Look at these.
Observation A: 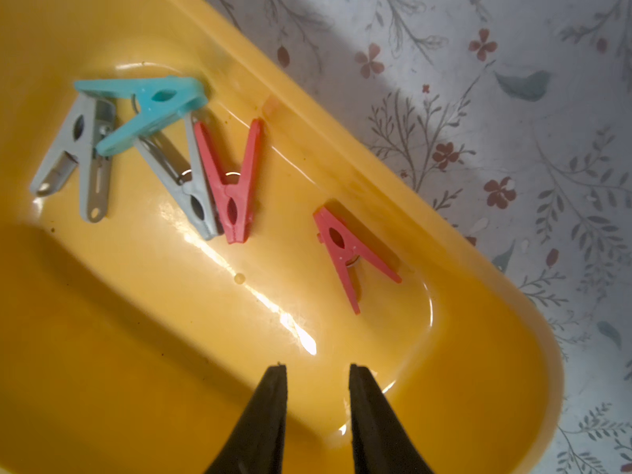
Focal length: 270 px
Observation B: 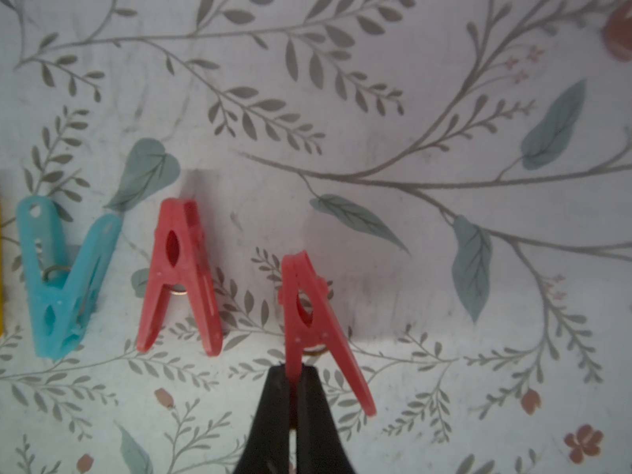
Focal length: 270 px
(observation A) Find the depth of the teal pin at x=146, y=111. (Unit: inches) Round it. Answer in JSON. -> {"result_in": 5}
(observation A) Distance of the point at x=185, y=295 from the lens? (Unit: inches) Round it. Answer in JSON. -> {"result_in": 6}
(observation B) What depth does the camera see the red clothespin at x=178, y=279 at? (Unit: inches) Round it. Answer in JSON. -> {"result_in": 3}
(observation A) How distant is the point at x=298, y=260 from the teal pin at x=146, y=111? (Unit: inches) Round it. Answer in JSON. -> {"result_in": 4}
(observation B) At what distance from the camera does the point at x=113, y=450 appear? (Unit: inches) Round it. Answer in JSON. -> {"result_in": 4}
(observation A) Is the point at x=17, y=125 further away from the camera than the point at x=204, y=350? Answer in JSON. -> {"result": false}
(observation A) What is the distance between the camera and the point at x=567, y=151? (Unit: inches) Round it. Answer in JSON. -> {"result_in": 5}
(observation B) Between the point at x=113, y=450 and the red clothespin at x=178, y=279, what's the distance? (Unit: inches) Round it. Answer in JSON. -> {"result_in": 4}
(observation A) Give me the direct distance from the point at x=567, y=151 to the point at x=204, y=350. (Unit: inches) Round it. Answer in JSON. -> {"result_in": 9}
